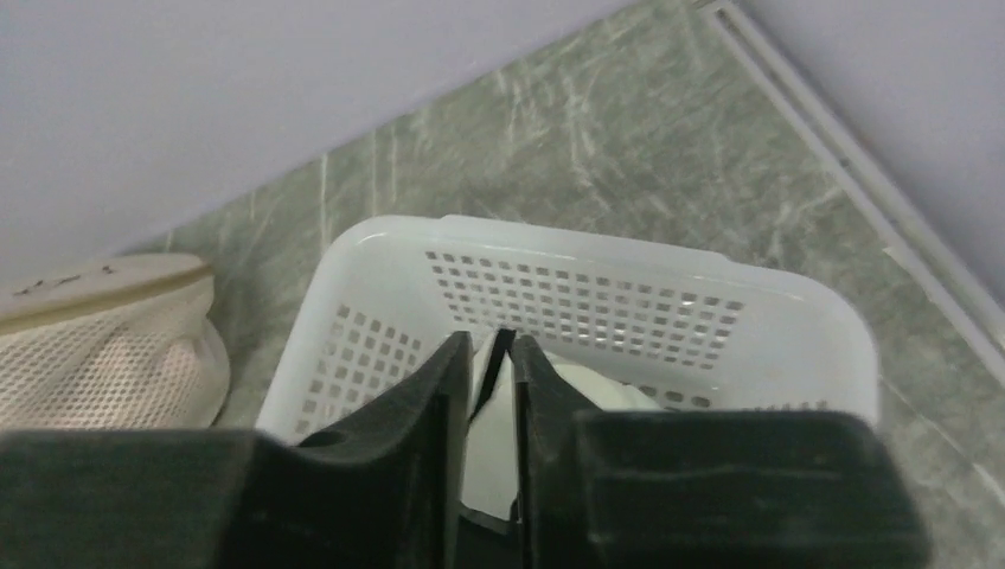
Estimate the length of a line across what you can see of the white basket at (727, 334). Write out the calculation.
True span ≈ 26.1 cm
Edge pixels: (291, 331), (856, 314)
Span in the image = √((856 − 291)² + (331 − 314)²) = 565 px
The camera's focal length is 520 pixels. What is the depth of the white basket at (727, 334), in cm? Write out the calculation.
Depth = focal length × true span / span in the image = 520 × 26.1 / 565 = 24.0 cm
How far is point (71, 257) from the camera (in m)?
0.43
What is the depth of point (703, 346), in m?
0.28
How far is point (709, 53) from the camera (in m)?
0.40
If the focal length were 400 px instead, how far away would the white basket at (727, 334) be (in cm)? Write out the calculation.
Depth = focal length × true span / span in the image = 400 × 26.1 / 565 = 18.5 cm
